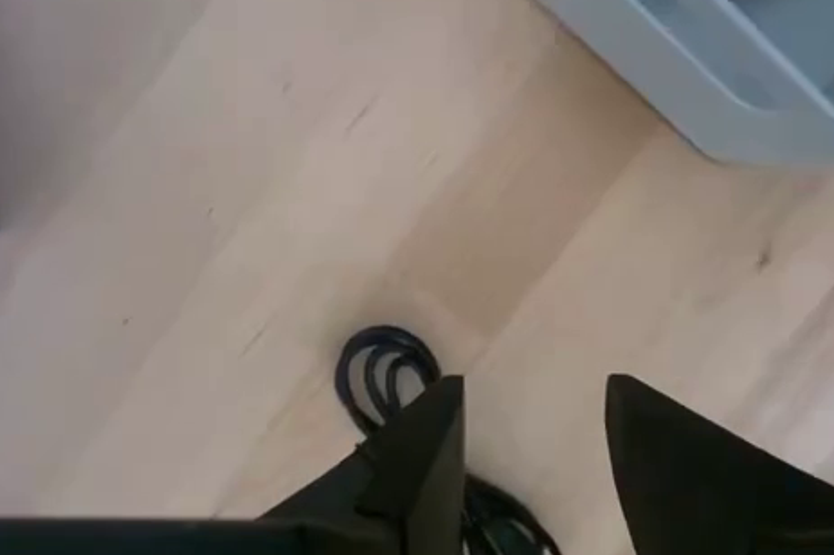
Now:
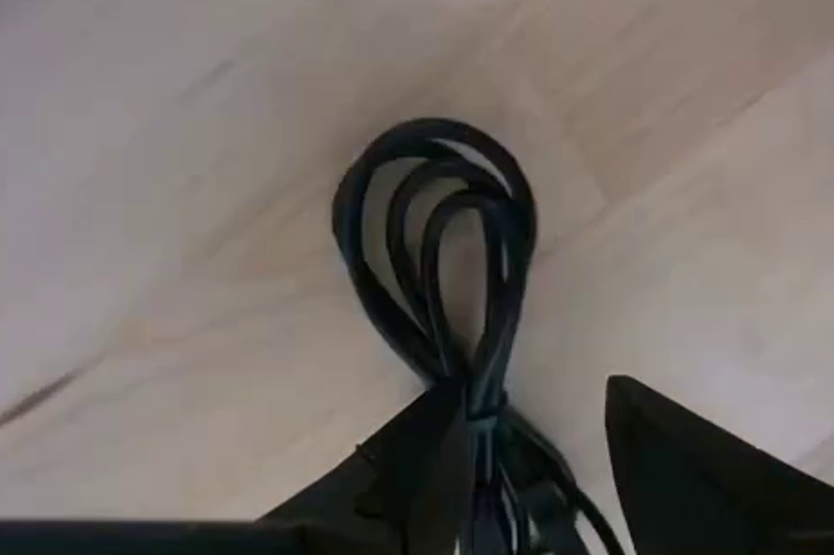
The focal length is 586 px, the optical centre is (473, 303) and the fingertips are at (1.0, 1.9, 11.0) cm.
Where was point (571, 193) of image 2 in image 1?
[462, 342]
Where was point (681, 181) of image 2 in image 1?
[525, 314]
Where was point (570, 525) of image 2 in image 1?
out of view
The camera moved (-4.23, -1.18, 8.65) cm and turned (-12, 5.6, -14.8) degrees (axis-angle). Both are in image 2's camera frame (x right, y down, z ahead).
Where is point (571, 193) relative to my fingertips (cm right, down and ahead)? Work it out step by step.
Same point in image 1: (462, 342)
Lens distortion: small
Without the rotation = (462, 342) rotated by (12, -5.6, 14.8) degrees = (411, 208)
Parallax in x = 411 - 571 = -160 px
Pixels from centre = 411 - 473 = -62 px
Depth = (focal length × move right - pixels from centre × move ahead) / parallax = (586 × (-4.23) - (-62) × 8.65) / (-160) = (-2478.78 - (-536.3)) / (-160) = -1942.48 / (-160) = 12.1 cm
Right of the camera = (x - centre x) × depth / focal length = (571 - 473) × 12.1 / 586 = 2.0 cm
Down from the camera = (y - centre y) × depth / focal length = (193 - 303) × 12.1 / 586 = -2.3 cm
From the fingertips = (right, down, depth) - fingertips = (2.0, -2.3, 12.1) - (1.0, 1.9, 11.0) = (1.0, -4.2, 1.1) cm
If I closed now, would that point be between the fingertips? no
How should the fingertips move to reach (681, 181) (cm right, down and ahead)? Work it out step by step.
Same point in image 1: (525, 314)
Lens distortion: small
Without the rotation = (525, 314) rotated by (12, -5.6, 14.8) degrees = (480, 197)
Parallax in x = 480 - 681 = -201 px
Pixels from centre = 480 - 473 = 7 px
Depth = (focal length × move right - pixels from centre × move ahead) / parallax = (586 × (-4.23) - 7 × 8.65) / (-201) = (-2478.78 - 60.55) / (-201) = -2539.33 / (-201) = 12.6 cm
Right of the camera = (x - centre x) × depth / focal length = (681 - 473) × 12.6 / 586 = 4.5 cm
Down from the camera = (y - centre y) × depth / focal length = (181 - 303) × 12.6 / 586 = -2.6 cm
From the fingertips = (right, down, depth) - fingertips = (4.5, -2.6, 12.6) - (1.0, 1.9, 11.0) = (3.5, -4.5, 1.6) cm
If I closed now, would that point be between the fingertips? no
